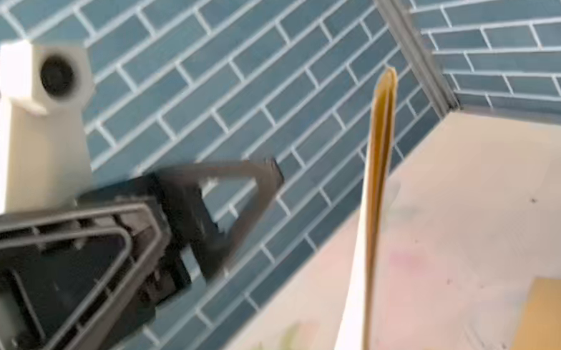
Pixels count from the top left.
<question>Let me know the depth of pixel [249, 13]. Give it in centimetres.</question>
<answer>72.0 centimetres</answer>
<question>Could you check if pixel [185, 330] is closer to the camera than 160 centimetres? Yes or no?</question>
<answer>Yes</answer>
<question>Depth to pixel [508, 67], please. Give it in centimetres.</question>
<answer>67.3 centimetres</answer>
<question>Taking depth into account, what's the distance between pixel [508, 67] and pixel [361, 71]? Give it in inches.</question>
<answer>9.5 inches</answer>
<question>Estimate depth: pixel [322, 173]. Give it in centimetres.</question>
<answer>81.1 centimetres</answer>
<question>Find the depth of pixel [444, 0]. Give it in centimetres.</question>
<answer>68.9 centimetres</answer>
